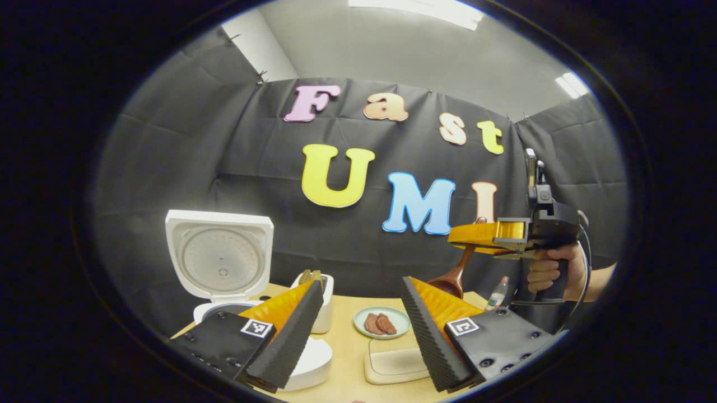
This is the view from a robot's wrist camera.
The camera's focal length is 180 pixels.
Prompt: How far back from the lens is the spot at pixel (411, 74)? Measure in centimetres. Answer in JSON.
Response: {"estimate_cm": 179.6}

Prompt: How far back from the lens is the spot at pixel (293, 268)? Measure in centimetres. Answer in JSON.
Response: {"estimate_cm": 79.2}

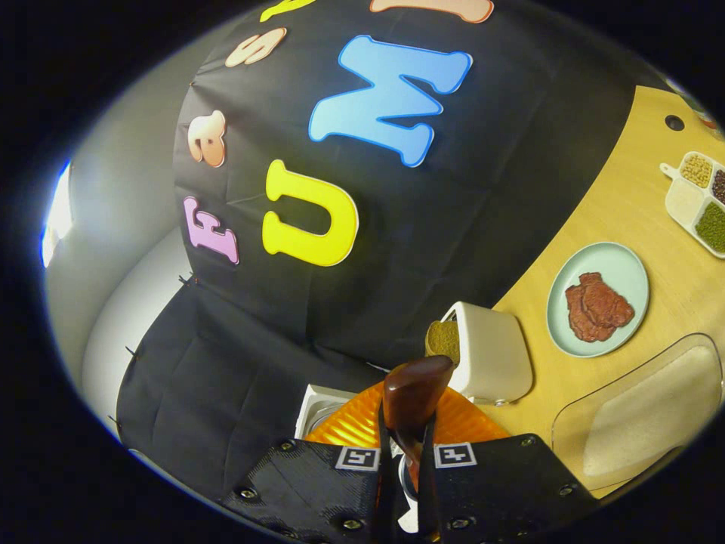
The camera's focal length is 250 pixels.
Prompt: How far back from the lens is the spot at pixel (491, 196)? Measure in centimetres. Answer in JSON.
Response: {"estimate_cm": 50.7}

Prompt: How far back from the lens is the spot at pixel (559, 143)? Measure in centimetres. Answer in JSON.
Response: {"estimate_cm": 34.5}

